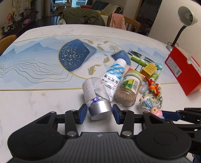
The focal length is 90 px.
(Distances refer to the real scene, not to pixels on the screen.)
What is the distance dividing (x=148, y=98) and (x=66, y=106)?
0.17 meters

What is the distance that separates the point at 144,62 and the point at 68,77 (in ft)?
0.84

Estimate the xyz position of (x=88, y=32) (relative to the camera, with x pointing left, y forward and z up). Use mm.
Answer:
(54, 413, 249)

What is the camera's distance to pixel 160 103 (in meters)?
0.20

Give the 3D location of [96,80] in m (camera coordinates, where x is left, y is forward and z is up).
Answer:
(0.005, 0.162, 0.006)

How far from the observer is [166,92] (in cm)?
25.2

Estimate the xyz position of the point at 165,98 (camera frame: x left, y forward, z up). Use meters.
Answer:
(-0.203, 0.236, -0.046)

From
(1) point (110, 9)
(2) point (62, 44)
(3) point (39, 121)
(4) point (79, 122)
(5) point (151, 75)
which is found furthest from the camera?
(1) point (110, 9)

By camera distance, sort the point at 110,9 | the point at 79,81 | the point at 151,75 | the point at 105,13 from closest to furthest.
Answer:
1. the point at 79,81
2. the point at 151,75
3. the point at 110,9
4. the point at 105,13

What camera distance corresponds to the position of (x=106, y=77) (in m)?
0.21

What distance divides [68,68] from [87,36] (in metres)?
0.22

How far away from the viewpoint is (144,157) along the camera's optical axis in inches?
1.40

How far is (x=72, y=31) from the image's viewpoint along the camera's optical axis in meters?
0.40

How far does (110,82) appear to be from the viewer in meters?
0.21

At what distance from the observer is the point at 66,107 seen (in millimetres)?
172

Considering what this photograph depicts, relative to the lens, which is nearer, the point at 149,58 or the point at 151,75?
the point at 151,75

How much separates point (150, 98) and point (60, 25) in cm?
57.4

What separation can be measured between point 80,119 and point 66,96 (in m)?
0.10

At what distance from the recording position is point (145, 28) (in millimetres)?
2785

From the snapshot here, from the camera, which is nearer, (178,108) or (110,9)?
(178,108)

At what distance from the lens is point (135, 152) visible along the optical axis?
41mm

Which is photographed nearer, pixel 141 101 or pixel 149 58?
pixel 141 101
